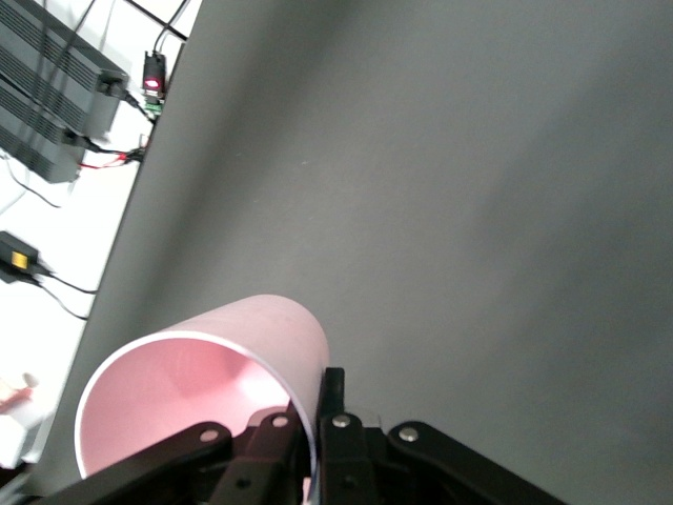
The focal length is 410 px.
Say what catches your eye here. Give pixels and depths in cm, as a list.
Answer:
- pink cup (201, 392): 18.5 cm

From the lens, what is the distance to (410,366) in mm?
619

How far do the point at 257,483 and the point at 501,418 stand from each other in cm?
60.5

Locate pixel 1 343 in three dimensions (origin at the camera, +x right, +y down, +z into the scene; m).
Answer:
(-0.765, 0.203, 0.914)

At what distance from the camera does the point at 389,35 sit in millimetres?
502

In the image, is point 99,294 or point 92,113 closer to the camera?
point 92,113

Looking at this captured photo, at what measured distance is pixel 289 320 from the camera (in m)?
0.16

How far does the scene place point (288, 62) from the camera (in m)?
0.55

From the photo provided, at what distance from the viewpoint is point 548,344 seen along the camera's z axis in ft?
1.80

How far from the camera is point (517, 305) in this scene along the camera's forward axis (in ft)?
1.80

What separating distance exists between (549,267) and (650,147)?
6.82 inches

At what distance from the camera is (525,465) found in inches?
23.91

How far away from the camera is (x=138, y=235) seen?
70.2 cm

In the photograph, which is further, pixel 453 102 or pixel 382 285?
pixel 382 285

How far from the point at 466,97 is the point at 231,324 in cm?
46.3

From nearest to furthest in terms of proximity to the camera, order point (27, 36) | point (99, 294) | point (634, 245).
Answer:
point (634, 245) < point (27, 36) < point (99, 294)

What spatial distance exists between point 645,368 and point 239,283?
0.59m

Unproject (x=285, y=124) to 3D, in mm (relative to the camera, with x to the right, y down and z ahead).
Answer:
(-75, -182, 571)
